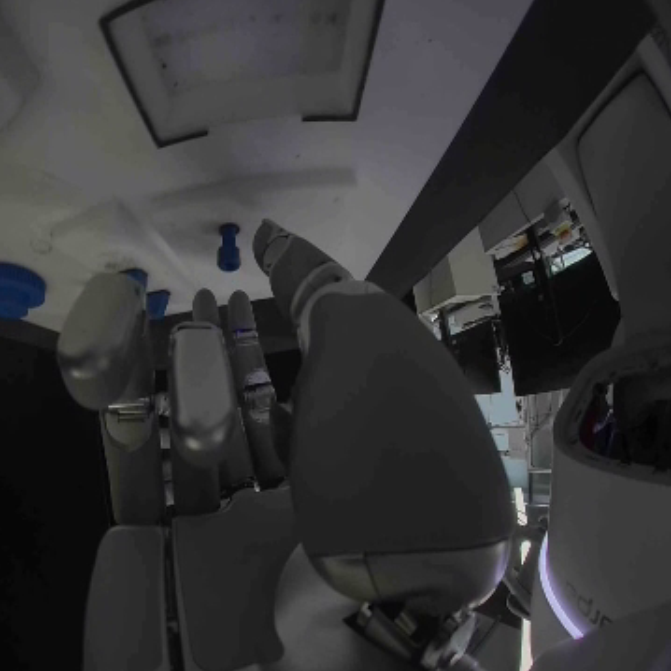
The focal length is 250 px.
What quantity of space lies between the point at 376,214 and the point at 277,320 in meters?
0.236

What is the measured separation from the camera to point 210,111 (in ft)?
0.188

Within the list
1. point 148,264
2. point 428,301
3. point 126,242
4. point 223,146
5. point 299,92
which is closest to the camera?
point 299,92

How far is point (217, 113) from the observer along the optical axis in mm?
59

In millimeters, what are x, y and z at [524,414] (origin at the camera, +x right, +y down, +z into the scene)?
(2259, 721, 2510)

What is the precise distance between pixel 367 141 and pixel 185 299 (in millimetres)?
190

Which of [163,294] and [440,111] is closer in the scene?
[440,111]

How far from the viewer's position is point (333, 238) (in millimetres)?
173

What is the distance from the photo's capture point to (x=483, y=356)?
1.392 meters

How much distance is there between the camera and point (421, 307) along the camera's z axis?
147.5 cm

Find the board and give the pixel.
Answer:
(251, 42)

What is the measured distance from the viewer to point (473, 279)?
1.389 m

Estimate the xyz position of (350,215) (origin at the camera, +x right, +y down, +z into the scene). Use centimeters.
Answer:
(1.1, -6.2, 15.6)

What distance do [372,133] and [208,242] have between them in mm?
106

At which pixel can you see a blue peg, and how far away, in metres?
(230,243), 0.125 metres

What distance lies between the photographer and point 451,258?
132.3 cm

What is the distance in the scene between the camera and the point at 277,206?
0.125 metres

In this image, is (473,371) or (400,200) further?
(473,371)

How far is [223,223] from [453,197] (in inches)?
6.10
